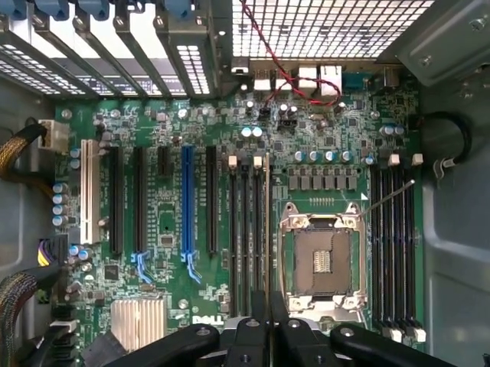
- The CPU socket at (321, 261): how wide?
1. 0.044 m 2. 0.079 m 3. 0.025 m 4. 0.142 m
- 2
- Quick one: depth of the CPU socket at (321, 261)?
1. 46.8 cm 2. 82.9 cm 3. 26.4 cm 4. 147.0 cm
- 3
